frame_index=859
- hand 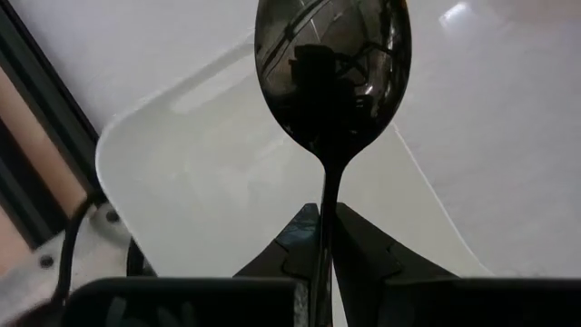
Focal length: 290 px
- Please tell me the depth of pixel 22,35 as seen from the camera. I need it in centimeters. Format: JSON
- {"estimate_cm": 20.4}
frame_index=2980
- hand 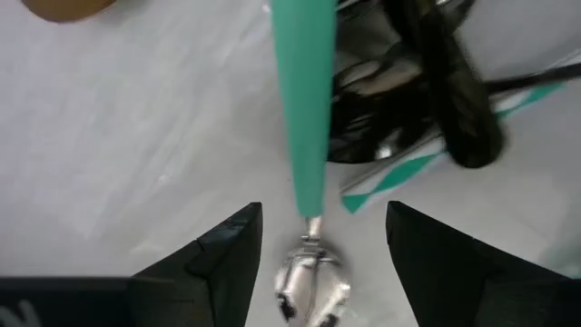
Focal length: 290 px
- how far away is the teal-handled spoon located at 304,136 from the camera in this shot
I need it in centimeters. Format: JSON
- {"estimate_cm": 10.5}
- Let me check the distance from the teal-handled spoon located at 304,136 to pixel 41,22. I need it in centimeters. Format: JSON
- {"estimate_cm": 12.0}
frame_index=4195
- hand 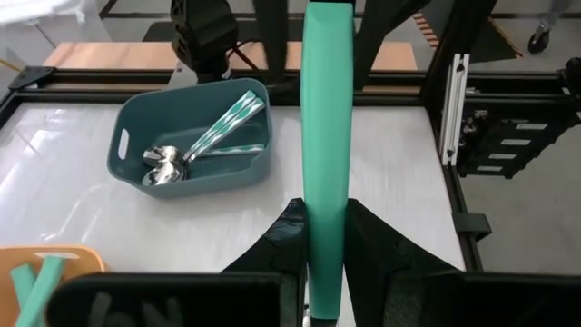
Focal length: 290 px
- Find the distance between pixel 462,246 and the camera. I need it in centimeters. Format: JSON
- {"estimate_cm": 35.3}
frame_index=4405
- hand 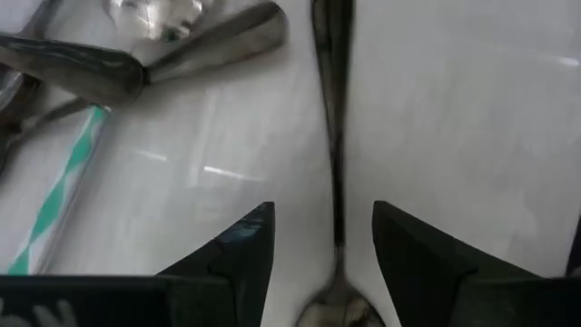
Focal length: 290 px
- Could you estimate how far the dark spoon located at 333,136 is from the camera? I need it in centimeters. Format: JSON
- {"estimate_cm": 11.6}
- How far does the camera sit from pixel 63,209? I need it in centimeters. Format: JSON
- {"estimate_cm": 11.2}
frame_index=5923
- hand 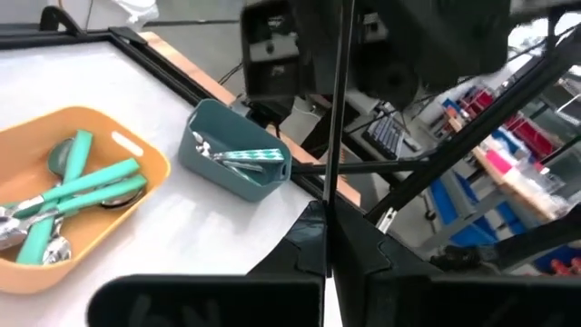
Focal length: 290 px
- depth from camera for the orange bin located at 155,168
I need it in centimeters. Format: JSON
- {"estimate_cm": 39.5}
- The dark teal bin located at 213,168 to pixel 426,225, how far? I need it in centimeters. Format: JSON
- {"estimate_cm": 334.1}
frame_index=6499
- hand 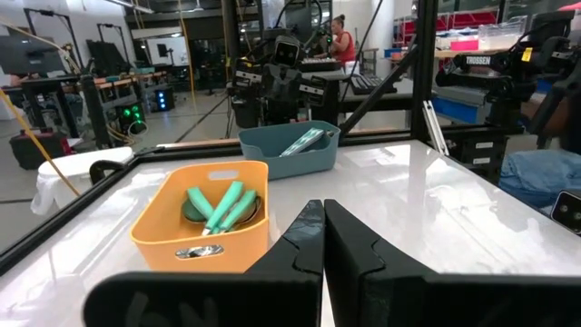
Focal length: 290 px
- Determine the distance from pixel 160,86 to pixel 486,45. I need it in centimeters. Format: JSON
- {"estimate_cm": 421.7}
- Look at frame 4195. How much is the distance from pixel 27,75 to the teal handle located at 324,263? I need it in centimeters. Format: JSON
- {"estimate_cm": 72.6}
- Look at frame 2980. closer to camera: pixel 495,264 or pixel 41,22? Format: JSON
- {"estimate": "pixel 495,264"}
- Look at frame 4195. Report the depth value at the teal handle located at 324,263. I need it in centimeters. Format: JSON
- {"estimate_cm": 9.3}
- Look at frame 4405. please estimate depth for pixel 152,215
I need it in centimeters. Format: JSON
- {"estimate_cm": 11.6}
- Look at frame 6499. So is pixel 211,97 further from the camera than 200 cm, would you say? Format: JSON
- {"estimate": true}
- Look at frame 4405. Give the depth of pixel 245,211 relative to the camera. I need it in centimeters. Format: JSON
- {"estimate_cm": 11.6}
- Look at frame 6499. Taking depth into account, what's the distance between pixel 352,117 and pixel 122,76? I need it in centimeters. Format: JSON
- {"estimate_cm": 453.6}
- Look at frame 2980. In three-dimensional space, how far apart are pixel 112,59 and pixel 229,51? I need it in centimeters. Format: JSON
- {"estimate_cm": 5.2}
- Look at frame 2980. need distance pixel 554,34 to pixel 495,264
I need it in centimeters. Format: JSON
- {"estimate_cm": 8.8}
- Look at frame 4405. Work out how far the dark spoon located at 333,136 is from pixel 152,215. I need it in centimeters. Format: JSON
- {"estimate_cm": 7.8}
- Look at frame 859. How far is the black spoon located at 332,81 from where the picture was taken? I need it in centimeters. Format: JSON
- {"estimate_cm": 8.2}
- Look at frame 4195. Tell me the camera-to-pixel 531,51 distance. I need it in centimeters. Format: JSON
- {"estimate_cm": 187.6}
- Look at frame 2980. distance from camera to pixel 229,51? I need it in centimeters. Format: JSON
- {"estimate_cm": 11.5}
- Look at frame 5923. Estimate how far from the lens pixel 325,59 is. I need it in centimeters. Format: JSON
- {"estimate_cm": 13.0}
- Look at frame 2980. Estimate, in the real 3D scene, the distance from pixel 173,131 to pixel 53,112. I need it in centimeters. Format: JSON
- {"estimate_cm": 6.0}
